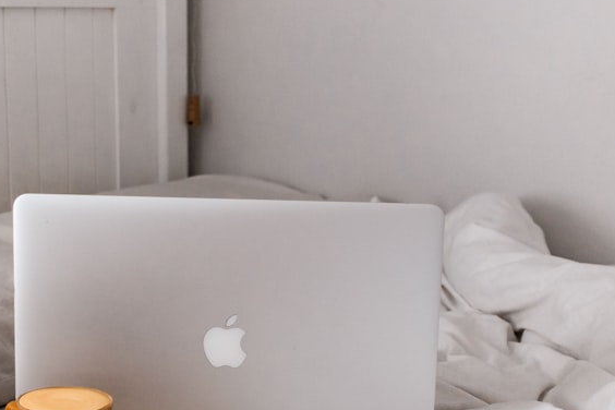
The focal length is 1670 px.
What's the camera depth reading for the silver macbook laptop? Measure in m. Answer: 1.38 metres.
